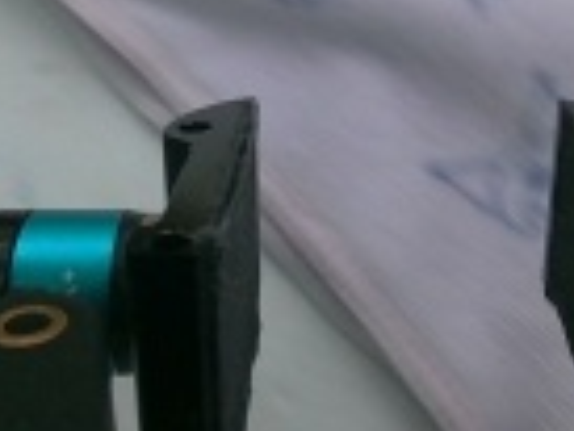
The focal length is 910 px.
Out of the spot at pixel (379, 399) and the spot at pixel (56, 295), which is closer in?
spot at pixel (56, 295)

Checking: how far is the spot at pixel (446, 315) from my camera right now (centimeters)? Leave out the unit.
15.4

What is the distance between the camera and the spot at pixel (400, 165) (centimeters)? Leave out the unit.
16.8

Of the spot at pixel (266, 131) and the spot at pixel (144, 257), which is a longer way from the camera?
spot at pixel (266, 131)

Depth to the spot at pixel (379, 341), please. I need it in centimeters. Leave out the unit.
15.2

how far between the spot at pixel (266, 131) and the spot at pixel (446, 315)
I need it in centimeters. Leave out the unit.
4.9

